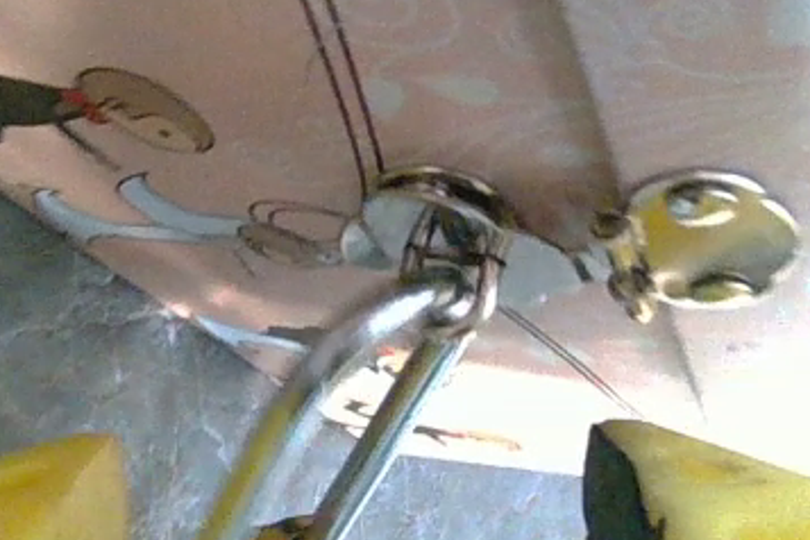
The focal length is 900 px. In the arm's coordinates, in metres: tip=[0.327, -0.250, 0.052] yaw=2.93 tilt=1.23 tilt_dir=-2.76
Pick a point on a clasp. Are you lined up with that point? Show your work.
Clasp: pixel (439, 218)
Spot straight below the gripper: (358, 470)
Offset right in the image ≈ -0.018 m (measured parallel to the ground, though from here the point appears right of the landing spot)
Offset up in the image ≈ 0.026 m
Image right, in the arm's axes = (cos(yaw), sin(yaw)) = (cos(2.93), sin(2.93)) = (-0.978, 0.210)
Image up, in the arm's axes = (-sin(yaw), cos(yaw)) = (-0.210, -0.978)
Move = offset right × image right + offset up × image up = -0.018 × (-0.978, 0.210) + 0.026 × (-0.210, -0.978) = (0.012, -0.029) m
New position = tip + move = (0.327, -0.250) + (0.012, -0.029) = (0.339, -0.279) m
Distance to move = √(0.012² + (-0.029)²) = 0.031 m
Lined up (within 0.02 m)? 0.031 ≥ 0.02, so no
